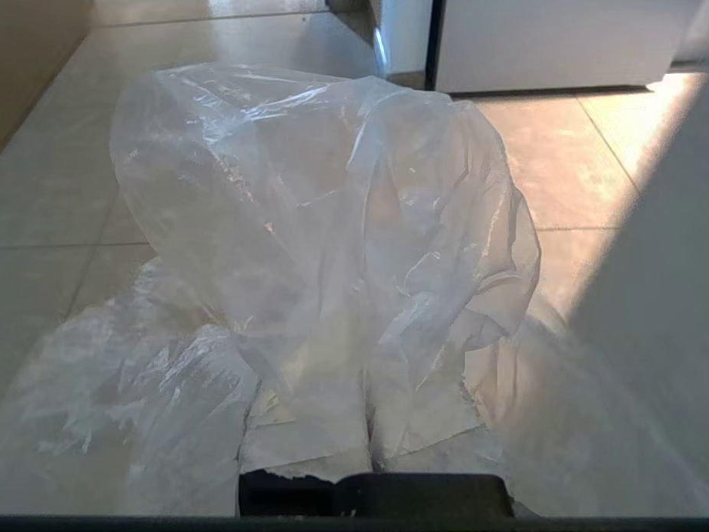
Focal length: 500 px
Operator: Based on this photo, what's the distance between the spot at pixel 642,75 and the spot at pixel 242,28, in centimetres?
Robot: I get 131.3 centimetres.
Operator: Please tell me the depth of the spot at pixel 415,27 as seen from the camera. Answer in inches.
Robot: Maybe 52.5 inches.
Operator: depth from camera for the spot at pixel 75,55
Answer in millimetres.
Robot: Roughly 1704 millimetres from the viewpoint.
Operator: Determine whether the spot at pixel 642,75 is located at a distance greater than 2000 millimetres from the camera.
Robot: Nope.
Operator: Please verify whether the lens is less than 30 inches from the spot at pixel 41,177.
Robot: Nope.
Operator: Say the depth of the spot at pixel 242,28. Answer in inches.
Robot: Depth: 72.0 inches.
